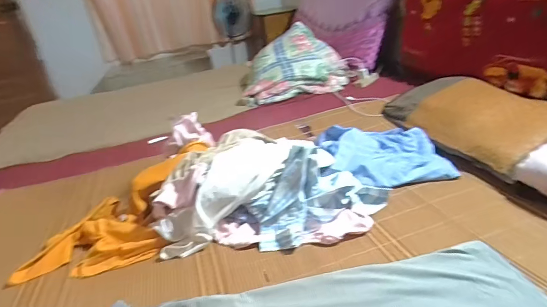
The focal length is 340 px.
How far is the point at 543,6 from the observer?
99.8cm

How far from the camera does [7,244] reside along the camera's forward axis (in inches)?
33.34

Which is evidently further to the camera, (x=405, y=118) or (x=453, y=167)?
(x=405, y=118)

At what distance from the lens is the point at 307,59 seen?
158.8cm

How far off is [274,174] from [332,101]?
2.471 ft

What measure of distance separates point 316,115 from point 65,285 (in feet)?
3.144

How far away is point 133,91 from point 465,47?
1.443 meters

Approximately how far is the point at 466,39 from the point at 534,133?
0.557 meters

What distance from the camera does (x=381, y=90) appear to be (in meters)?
1.533

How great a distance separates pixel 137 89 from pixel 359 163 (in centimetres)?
123.0

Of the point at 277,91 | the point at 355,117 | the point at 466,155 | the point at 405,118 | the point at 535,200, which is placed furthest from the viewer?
the point at 277,91

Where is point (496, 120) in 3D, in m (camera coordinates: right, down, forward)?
(0.578, -0.086, 0.884)

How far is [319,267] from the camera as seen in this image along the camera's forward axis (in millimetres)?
658

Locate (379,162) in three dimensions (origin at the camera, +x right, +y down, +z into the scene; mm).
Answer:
(286, 25, 920)

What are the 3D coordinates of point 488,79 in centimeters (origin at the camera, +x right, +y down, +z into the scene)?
(75.4, -26.0, 119.5)

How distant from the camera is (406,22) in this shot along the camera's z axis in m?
1.486

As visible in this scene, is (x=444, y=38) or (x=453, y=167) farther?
(x=444, y=38)

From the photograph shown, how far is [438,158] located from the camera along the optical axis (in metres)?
0.937

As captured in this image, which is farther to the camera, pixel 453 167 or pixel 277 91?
pixel 277 91

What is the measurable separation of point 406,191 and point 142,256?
0.634m

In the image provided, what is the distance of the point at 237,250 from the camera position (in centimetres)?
72.5

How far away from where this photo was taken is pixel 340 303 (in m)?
0.558

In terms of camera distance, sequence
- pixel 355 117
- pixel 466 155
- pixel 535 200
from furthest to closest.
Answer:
pixel 355 117, pixel 466 155, pixel 535 200
